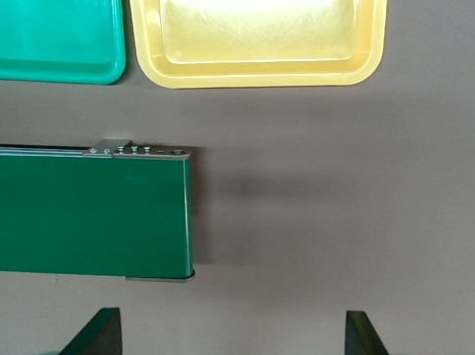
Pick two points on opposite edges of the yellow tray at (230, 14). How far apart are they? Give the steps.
True span ≈ 26.3 cm
Opposite edges: (132, 15), (384, 15)
Span in the image = 384 - 132 = 252 px
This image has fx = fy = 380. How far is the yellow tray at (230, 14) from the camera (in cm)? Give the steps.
Depth = focal length * true span / span in the image = 380 * 26.3 / 252 = 39.7 cm
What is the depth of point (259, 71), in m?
0.425
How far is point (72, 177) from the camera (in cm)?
41.8
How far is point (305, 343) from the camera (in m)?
0.581
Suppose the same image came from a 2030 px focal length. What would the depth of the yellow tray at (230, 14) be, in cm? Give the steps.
Depth = focal length * true span / span in the image = 2030 * 26.3 / 252 = 211.9 cm
